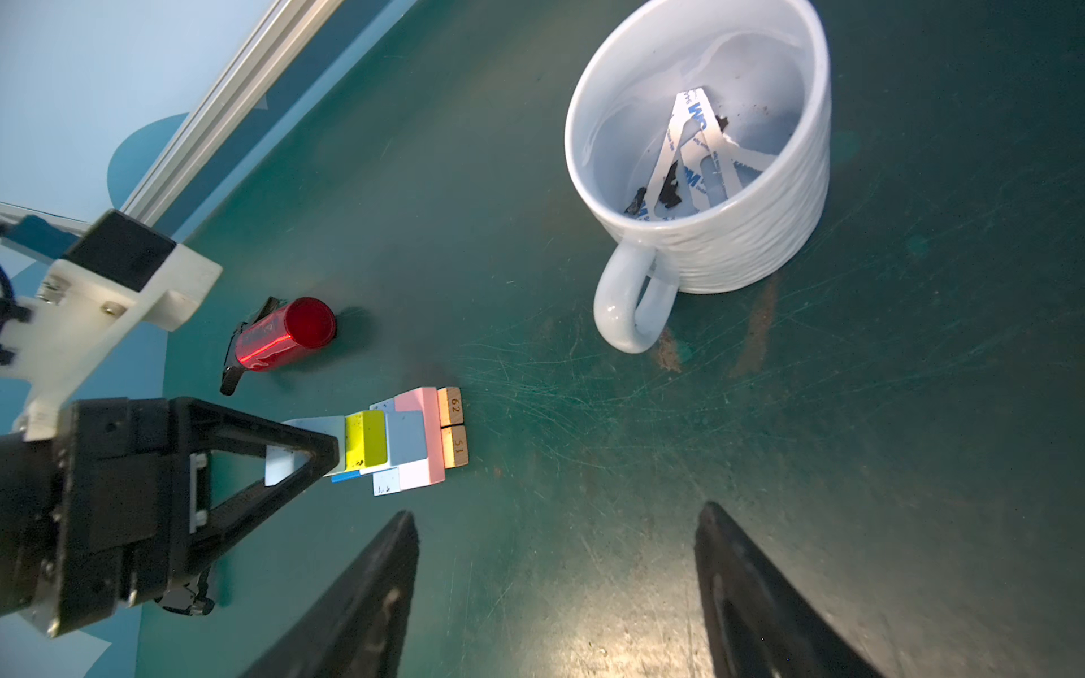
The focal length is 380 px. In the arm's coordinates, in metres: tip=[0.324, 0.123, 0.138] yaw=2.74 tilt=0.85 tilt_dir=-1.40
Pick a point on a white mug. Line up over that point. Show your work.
White mug: at (747, 50)
Where the gripper would land: (670, 459)
Offset right in the image ≈ 0.058 m
Offset up in the image ≈ 0.167 m
Image right, in the arm's axes = (cos(yaw), sin(yaw)) = (cos(2.74), sin(2.74)) = (-0.920, 0.391)
Image up, in the arm's axes = (-sin(yaw), cos(yaw)) = (-0.391, -0.920)
Move = offset right × image right + offset up × image up = 0.058 × (-0.920, 0.391) + 0.167 × (-0.391, -0.920) = (-0.119, -0.131) m
Goal = tip + move = (0.324, 0.123) + (-0.119, -0.131) = (0.205, -0.008) m
Length of the move = √((-0.119)² + (-0.131)²) = 0.177 m
Lined up already (within 0.02 m)? 0.177 ≥ 0.02, so no
